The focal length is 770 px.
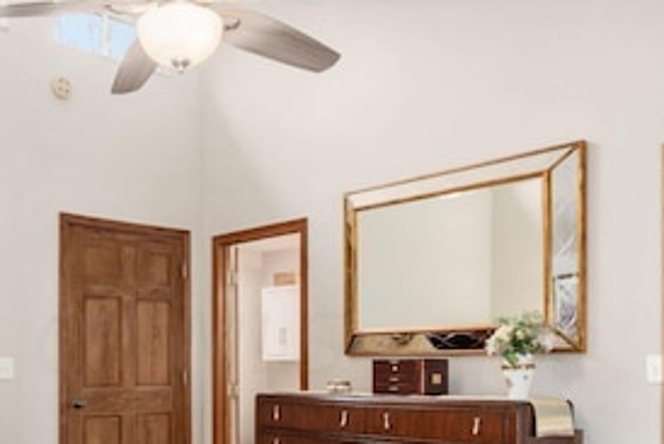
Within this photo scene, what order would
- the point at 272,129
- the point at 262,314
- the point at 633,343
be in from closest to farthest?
the point at 633,343 < the point at 272,129 < the point at 262,314

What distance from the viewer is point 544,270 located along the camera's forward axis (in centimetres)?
380

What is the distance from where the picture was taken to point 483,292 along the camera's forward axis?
13.0 ft

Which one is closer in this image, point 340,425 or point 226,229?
point 340,425

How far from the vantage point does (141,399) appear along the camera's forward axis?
188 inches

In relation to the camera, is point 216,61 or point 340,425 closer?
point 340,425

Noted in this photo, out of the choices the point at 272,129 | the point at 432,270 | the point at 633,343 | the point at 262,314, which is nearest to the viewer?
the point at 633,343

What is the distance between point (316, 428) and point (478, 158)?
5.08 feet

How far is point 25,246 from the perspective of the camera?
4219 millimetres

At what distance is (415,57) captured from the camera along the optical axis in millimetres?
4394

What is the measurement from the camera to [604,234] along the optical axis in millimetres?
3690

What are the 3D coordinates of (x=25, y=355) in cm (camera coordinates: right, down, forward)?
(-173, 74, 412)

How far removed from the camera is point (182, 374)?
505 cm

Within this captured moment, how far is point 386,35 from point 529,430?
91.2 inches

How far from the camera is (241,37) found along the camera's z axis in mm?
2671

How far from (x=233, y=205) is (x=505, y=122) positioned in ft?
6.11

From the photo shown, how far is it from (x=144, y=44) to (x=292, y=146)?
2.55 metres

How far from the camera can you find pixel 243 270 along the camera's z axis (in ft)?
22.4

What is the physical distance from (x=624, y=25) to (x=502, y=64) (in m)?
0.54

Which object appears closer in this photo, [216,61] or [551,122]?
[551,122]

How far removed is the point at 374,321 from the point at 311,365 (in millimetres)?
554

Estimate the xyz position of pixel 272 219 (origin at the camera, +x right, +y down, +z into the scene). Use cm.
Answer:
(-39, 0, 493)

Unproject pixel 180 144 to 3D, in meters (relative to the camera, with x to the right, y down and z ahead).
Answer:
(-1.03, -0.51, 5.24)
